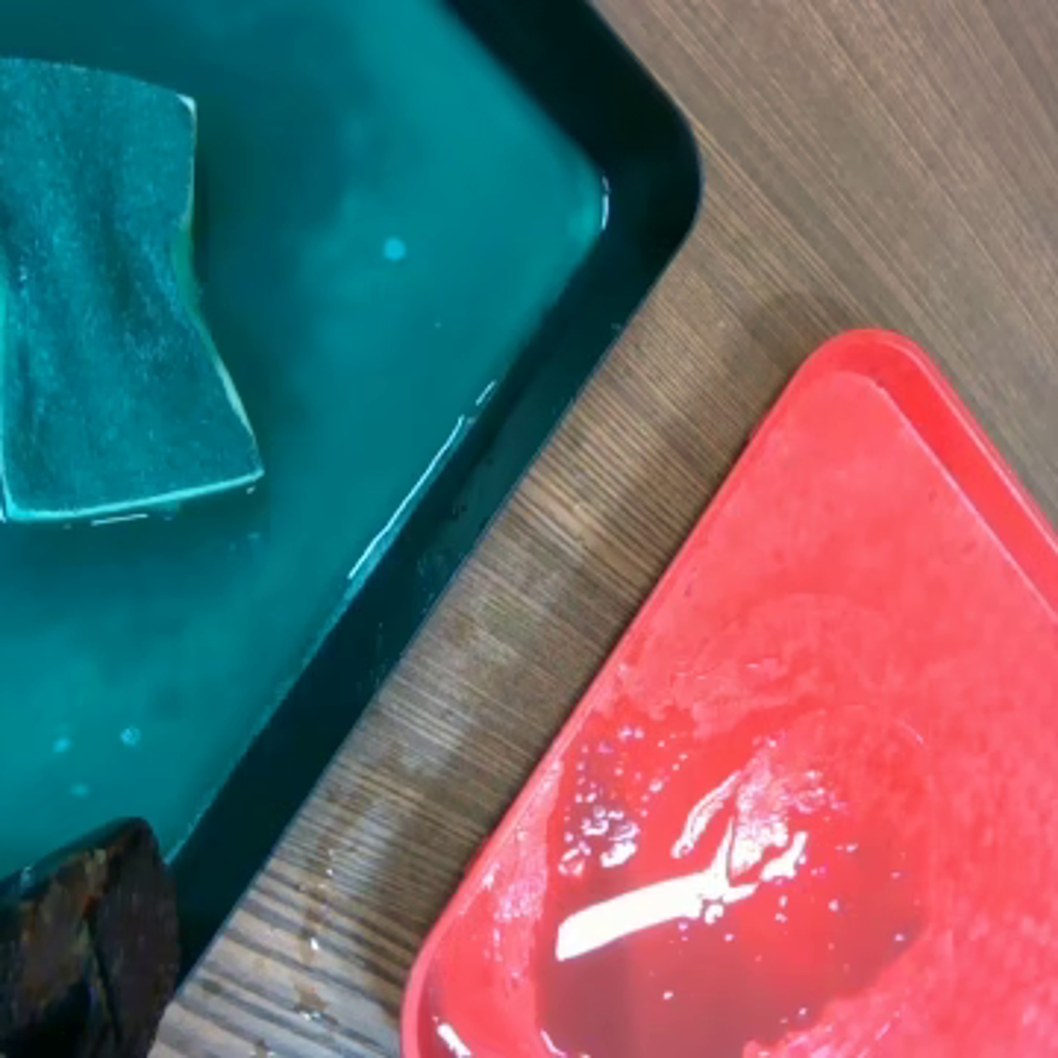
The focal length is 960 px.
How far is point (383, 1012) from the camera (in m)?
0.277
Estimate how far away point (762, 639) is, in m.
0.340
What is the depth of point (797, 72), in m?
0.329
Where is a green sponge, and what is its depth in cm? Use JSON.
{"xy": [54, 145], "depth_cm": 18.7}
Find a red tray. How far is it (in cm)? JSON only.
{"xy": [800, 865], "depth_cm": 36.2}
